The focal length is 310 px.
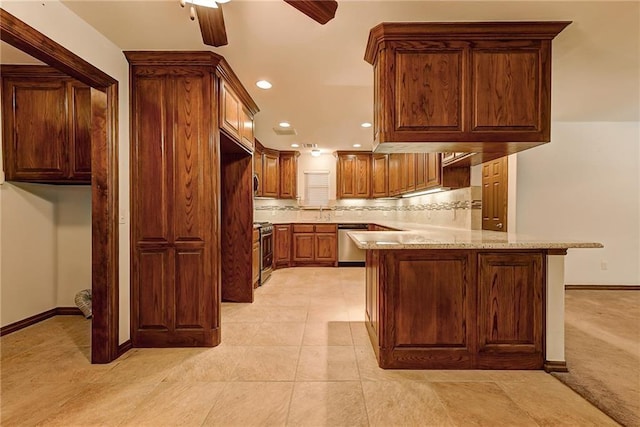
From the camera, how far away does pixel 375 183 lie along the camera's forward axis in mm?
6430

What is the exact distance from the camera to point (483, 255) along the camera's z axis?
2.21m

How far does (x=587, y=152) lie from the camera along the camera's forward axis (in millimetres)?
4285

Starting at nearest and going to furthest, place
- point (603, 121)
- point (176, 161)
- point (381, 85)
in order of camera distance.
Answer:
point (381, 85) → point (176, 161) → point (603, 121)

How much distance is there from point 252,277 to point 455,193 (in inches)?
114

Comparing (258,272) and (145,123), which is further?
(258,272)

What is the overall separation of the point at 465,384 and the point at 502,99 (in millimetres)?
1963

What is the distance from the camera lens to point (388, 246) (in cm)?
202

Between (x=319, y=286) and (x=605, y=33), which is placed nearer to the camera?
(x=605, y=33)

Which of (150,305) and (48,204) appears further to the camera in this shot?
(48,204)

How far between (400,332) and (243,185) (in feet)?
8.14

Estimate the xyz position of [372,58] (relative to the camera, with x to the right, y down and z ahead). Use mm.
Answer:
(403, -1191, 2375)

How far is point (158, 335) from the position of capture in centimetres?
256

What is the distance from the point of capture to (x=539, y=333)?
7.29ft

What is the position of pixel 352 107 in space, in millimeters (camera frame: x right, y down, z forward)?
(387, -1262, 3682)

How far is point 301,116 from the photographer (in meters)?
4.04

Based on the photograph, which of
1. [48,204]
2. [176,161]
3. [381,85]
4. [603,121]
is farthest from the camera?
[603,121]

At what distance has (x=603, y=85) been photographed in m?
3.12

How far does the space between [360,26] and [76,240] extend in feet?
11.4

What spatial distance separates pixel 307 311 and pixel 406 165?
299cm

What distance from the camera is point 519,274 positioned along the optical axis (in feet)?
7.28

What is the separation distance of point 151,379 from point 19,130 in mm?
2588

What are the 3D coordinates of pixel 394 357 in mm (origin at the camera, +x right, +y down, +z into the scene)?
(535, 1034, 2221)
